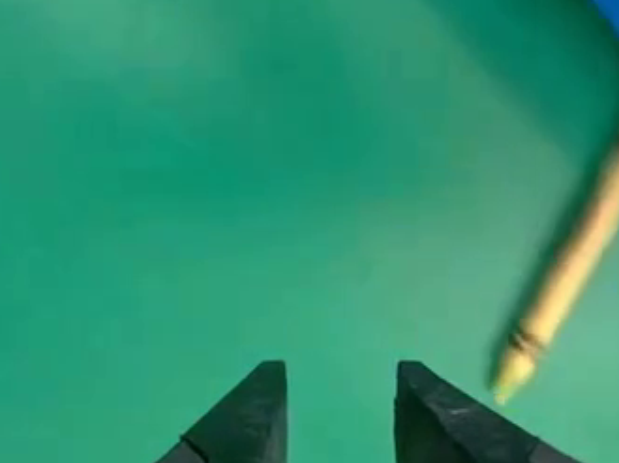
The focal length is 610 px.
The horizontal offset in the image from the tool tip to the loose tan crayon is 0.067 m right.
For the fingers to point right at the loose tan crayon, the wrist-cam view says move up.
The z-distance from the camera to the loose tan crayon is 0.165 m.
